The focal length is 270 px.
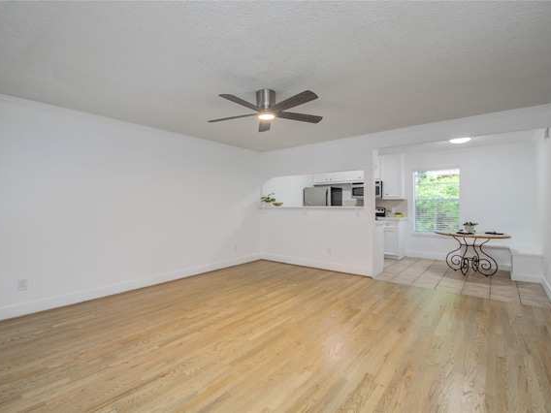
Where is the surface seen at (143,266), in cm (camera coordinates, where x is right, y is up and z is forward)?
(-203, -91, 408)

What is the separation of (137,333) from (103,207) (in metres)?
1.92

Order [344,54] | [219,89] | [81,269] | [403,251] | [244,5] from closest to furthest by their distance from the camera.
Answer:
[244,5], [344,54], [219,89], [81,269], [403,251]

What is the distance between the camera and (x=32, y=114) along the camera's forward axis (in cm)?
308

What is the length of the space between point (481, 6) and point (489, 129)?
2644 millimetres

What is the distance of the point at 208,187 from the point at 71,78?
9.16 ft

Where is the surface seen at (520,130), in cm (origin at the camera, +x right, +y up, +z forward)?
(316, 98, 360)

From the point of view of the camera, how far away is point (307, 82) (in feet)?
8.66

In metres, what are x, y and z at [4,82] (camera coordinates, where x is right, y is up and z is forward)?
(-2.66, 1.21, 2.58)

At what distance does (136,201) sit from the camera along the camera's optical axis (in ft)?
13.2

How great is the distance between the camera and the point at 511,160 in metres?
5.46

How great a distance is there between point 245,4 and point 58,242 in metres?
3.43

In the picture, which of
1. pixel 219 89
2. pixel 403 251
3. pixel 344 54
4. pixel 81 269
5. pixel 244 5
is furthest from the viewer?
pixel 403 251

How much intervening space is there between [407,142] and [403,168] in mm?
2340

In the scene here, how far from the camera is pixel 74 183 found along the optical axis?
11.1 ft

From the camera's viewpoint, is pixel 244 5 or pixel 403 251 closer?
pixel 244 5

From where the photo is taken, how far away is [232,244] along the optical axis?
18.2 feet

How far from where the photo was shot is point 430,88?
2.84 m

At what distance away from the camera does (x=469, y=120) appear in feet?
12.5

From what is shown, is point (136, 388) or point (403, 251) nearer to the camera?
point (136, 388)

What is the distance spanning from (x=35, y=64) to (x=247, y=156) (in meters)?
3.95

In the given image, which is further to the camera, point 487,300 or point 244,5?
point 487,300

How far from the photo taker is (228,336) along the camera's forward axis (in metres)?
2.57
